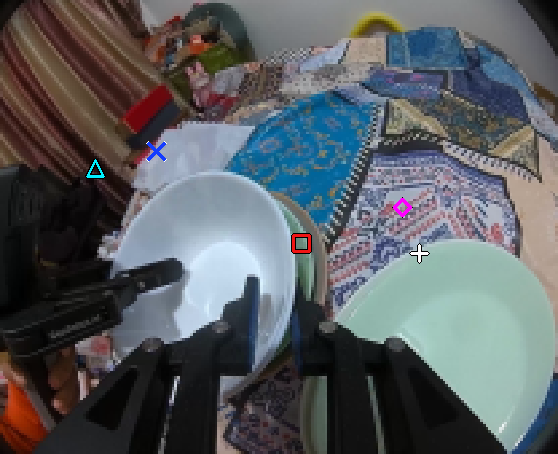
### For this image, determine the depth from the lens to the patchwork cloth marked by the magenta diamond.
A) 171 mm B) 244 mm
A

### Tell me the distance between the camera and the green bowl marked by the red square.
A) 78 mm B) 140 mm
B

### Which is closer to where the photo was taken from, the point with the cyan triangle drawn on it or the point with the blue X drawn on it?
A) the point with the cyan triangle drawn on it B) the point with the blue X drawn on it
B

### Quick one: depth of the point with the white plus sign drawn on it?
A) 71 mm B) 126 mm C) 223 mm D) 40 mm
B

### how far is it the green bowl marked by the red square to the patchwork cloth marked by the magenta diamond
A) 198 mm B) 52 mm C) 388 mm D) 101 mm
D

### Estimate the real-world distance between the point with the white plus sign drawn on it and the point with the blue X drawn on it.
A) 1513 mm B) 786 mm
B

